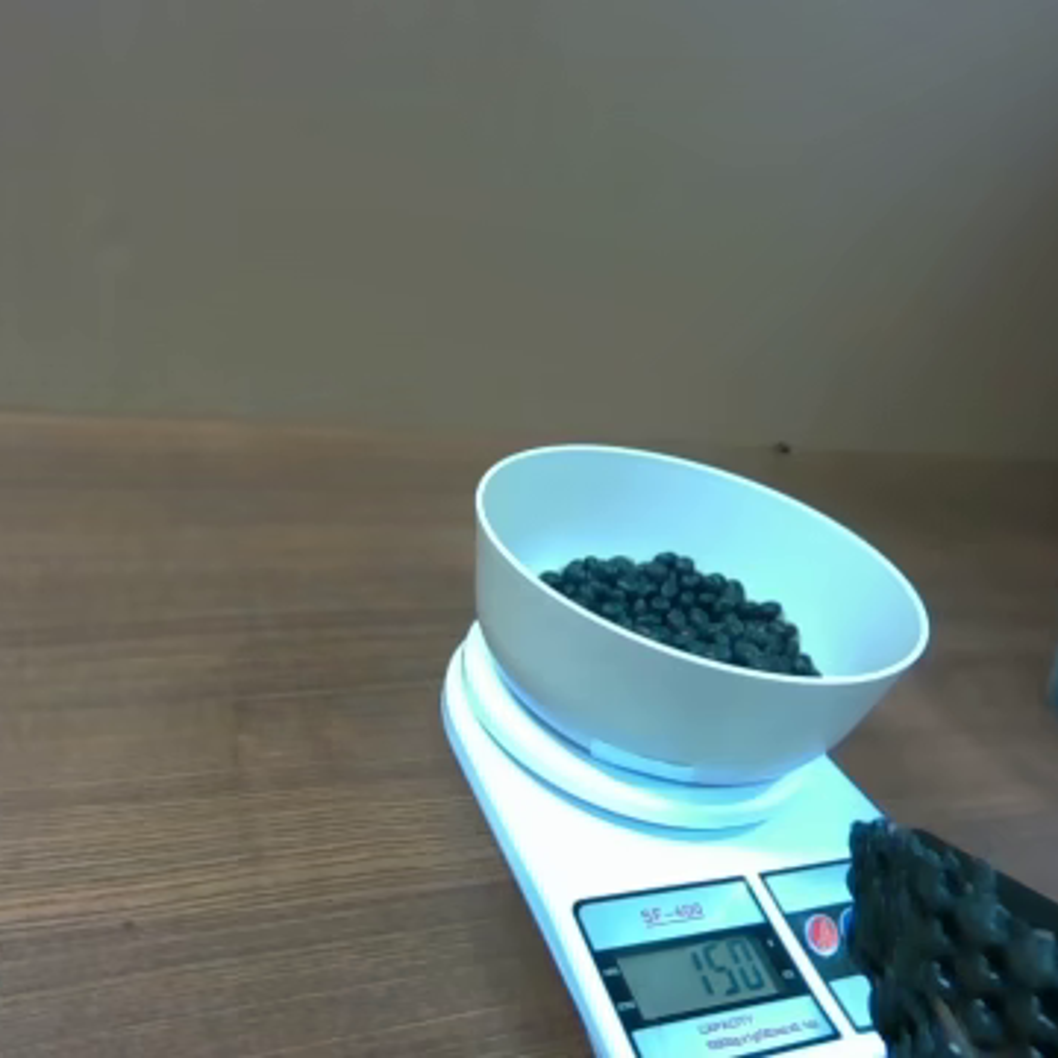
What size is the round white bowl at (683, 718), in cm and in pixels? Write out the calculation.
Actual size: about 13.5 cm
Opposite edges: (478, 554), (885, 690)
Size in the image = sqrt((885 - 478)^2 + (690 - 554)^2) = 429 px
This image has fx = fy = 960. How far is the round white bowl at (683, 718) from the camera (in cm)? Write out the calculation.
Depth = focal length * actual size / size in the image = 960 * 13.5 / 429 = 30.2 cm
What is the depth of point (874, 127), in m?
0.659
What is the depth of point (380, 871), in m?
0.323
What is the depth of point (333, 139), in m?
0.559
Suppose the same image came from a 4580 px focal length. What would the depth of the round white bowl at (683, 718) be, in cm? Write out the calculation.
Depth = focal length * actual size / size in the image = 4580 * 13.5 / 429 = 144.1 cm
